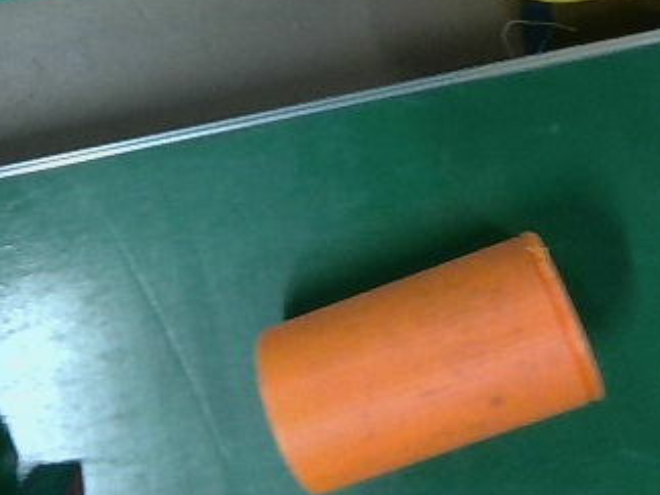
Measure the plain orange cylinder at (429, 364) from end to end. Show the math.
True size ≈ 8.1 cm
Opposite edges: (269, 423), (574, 312)
Size in the image = √((574 − 269)² + (423 − 312)²) = 325 px
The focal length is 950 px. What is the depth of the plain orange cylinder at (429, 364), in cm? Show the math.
Distance = focal length × true size / size in the image = 950 × 8.1 / 325 = 23.7 cm
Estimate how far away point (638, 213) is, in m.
0.263
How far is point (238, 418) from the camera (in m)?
0.280
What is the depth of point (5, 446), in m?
0.285
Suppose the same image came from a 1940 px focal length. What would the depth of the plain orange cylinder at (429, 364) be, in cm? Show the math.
Distance = focal length × true size / size in the image = 1940 × 8.1 / 325 = 48.4 cm
